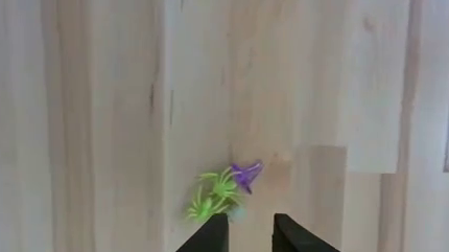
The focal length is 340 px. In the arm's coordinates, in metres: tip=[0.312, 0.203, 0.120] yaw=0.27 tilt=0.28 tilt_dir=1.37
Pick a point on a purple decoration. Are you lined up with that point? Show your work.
Purple decoration: at (245, 174)
Going straight down, the gripper lands at: (217, 183)
Error right in the image ≈ 0.020 m
Error up in the image ≈ 0.006 m
Image right, in the arm's axes = (cos(yaw), sin(yaw)) = (cos(0.27), sin(0.27)) = (0.964, 0.267)
Image up, in the arm's axes = (-sin(yaw), cos(yaw)) = (-0.267, 0.964)
Move = error right * image right + error up * image up = 0.020 * (0.964, 0.267) + 0.006 * (-0.267, 0.964) = (0.018, 0.011) m
New position = tip + move = (0.312, 0.203) + (0.018, 0.011) = (0.330, 0.214) m
Distance to move = sqrt(0.018^2 + 0.011^2) = 0.021 m
Lined up (within 0.02 m)? 0.021 >= 0.02, so no
